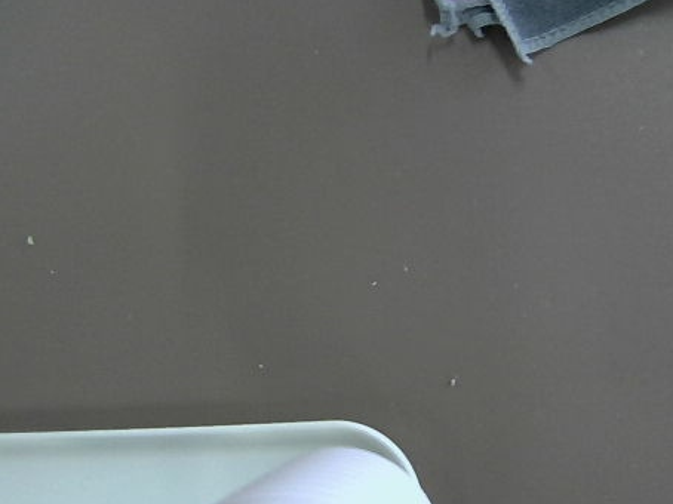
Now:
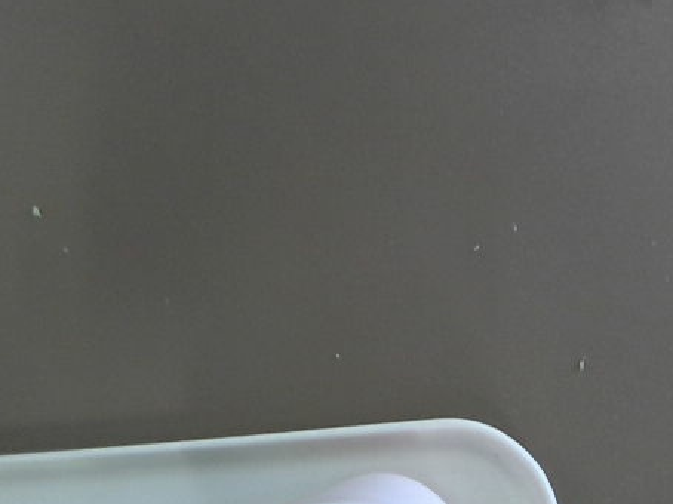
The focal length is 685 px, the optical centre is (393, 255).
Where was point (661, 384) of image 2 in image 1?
[513, 401]
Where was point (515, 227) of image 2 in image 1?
[404, 268]
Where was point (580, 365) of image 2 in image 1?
[452, 382]
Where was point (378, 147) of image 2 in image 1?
[300, 198]
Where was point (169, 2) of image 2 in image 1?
[141, 73]
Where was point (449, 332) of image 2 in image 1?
[348, 351]
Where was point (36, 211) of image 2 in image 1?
[30, 240]
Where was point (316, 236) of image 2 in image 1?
[248, 268]
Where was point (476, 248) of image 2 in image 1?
[373, 283]
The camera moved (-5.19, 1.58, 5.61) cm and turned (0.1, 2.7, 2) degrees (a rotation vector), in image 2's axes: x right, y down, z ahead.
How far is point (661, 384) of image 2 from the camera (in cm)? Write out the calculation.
Match in image 1: (513, 401)
Lens distortion: small
With the camera's turn undone = (513, 401) rotated by (-0.1, -2.7, -2) degrees = (485, 397)
Parallax in x = 485 - 661 = -176 px
Pixels from centre = 485 - 393 = 92 px
Depth = (focal length * move right - pixels from centre * move ahead) / parallax = (685 * (-5.19) - 92 * 5.61) / (-176) = (-3555.15 - 516.12) / (-176) = -4071.27 / (-176) = 23.1 cm
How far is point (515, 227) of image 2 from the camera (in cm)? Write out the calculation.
Match in image 1: (404, 268)
Lens distortion: small
With the camera's turn undone = (404, 268) rotated by (-0.1, -2.7, -2) degrees = (372, 269)
Parallax in x = 372 - 515 = -143 px
Pixels from centre = 372 - 393 = -21 px
Depth = (focal length * move right - pixels from centre * move ahead) / parallax = (685 * (-5.19) - (-21) * 5.61) / (-143) = (-3555.15 - (-117.81)) / (-143) = -3437.34 / (-143) = 24.0 cm
